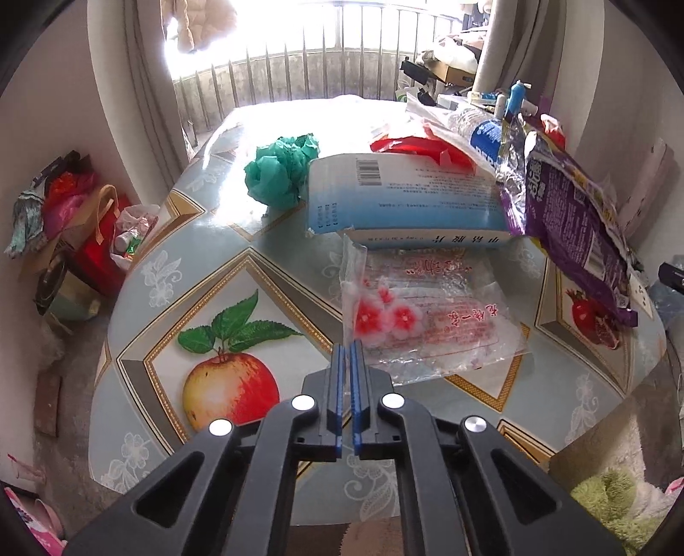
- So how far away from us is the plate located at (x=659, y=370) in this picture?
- I'd need a view that shows the plate, and this one doesn't.
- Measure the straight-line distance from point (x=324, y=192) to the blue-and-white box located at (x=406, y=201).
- Approx. 5.7cm.
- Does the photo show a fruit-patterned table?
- Yes.
